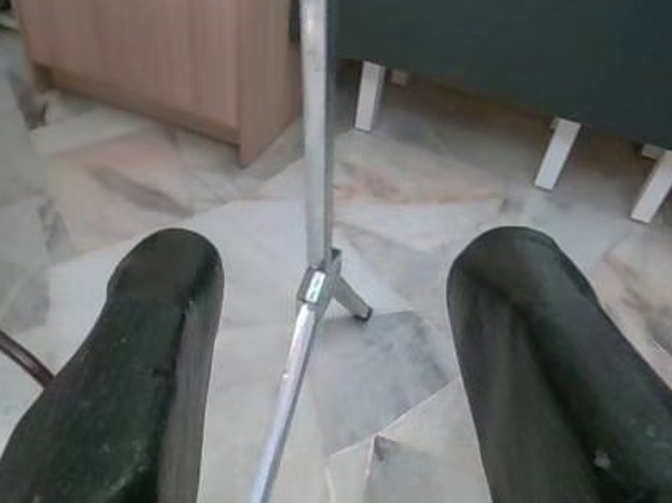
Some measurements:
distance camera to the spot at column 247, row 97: 116.1 centimetres
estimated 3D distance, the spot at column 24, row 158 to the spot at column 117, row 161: 17.7 centimetres
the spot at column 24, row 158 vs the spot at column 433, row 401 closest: the spot at column 433, row 401
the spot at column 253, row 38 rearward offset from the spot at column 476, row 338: 100.4 centimetres
